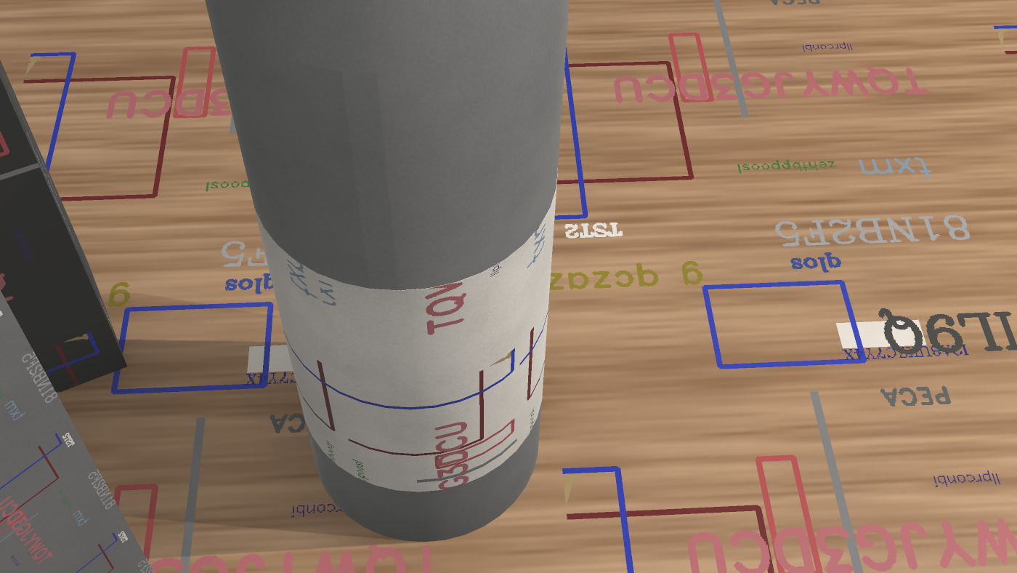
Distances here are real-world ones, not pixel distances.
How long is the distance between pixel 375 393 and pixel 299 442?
11.7cm

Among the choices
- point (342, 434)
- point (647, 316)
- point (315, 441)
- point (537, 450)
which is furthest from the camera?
point (647, 316)

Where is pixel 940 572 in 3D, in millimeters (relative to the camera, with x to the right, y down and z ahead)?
(158, 105, 436)

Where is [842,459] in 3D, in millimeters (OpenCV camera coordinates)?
(130, 67, 463)

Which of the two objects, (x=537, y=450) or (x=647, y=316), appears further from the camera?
(x=647, y=316)

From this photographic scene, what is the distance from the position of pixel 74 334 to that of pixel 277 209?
18.5cm

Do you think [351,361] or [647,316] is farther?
[647,316]

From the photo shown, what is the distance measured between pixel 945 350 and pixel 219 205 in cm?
32.1

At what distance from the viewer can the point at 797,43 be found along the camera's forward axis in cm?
60.8

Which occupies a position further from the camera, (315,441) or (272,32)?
(315,441)

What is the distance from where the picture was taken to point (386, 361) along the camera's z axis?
13.54 inches

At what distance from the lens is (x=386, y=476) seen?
0.402m

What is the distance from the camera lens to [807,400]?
479 mm

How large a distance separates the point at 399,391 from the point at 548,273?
0.190 ft

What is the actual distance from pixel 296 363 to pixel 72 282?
4.25 inches

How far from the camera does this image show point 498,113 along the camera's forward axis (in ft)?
0.908

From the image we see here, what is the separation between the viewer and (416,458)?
389 mm

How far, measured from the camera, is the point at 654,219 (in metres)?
0.535

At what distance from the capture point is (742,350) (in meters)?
0.493

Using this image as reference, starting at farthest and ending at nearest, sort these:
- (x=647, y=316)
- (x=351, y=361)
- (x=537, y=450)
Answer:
(x=647, y=316), (x=537, y=450), (x=351, y=361)

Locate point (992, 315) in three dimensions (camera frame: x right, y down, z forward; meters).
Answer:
(0.206, 0.012, 0.506)

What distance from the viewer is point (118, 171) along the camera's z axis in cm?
54.8
